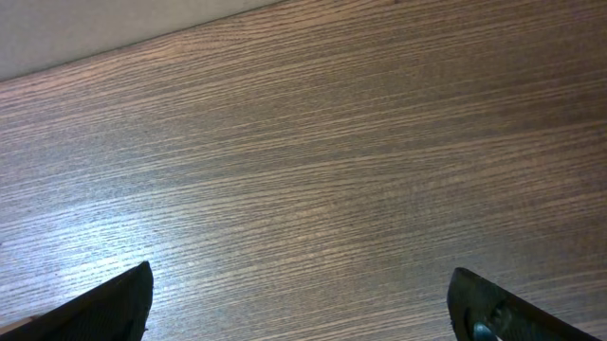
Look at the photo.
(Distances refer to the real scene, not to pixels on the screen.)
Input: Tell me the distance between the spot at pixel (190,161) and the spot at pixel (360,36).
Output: 0.144 meters.
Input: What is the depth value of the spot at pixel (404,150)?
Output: 0.200 meters.
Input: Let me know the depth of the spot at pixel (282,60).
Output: 0.211 meters.
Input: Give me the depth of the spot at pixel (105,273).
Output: 0.200 meters.
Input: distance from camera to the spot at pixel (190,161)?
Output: 0.206 meters.
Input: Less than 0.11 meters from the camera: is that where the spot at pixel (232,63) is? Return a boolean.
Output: False
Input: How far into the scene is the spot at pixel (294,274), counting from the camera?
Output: 0.194 meters.
